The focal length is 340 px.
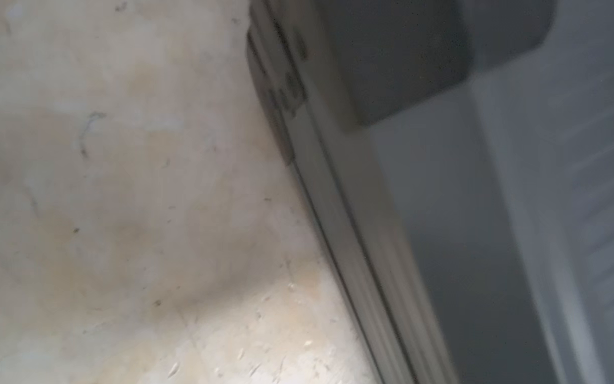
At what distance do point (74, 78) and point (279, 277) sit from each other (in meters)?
0.101

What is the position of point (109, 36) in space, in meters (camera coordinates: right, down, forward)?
(-0.070, -0.051, 0.118)

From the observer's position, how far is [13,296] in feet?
0.368

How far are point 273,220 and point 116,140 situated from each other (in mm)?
64

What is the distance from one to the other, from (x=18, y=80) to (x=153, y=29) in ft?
0.157

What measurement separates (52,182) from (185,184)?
45 millimetres

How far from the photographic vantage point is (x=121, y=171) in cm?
12.1

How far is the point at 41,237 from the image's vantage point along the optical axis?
11.4 centimetres

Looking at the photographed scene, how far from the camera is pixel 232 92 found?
130 millimetres

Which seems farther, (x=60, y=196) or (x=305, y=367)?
(x=305, y=367)

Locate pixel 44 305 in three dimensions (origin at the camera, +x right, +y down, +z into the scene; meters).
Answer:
(-0.095, 0.038, 0.115)

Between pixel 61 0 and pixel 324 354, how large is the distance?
0.522 ft

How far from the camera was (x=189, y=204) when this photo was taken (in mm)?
127

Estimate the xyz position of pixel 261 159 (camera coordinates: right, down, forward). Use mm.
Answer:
(-18, -12, 134)

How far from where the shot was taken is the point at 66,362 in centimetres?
11.7

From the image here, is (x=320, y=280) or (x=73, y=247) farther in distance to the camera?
(x=320, y=280)

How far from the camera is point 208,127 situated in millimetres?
128

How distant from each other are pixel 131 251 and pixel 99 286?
17 mm

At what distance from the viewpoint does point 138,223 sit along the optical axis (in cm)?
12.3

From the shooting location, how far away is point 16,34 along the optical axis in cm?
11.1
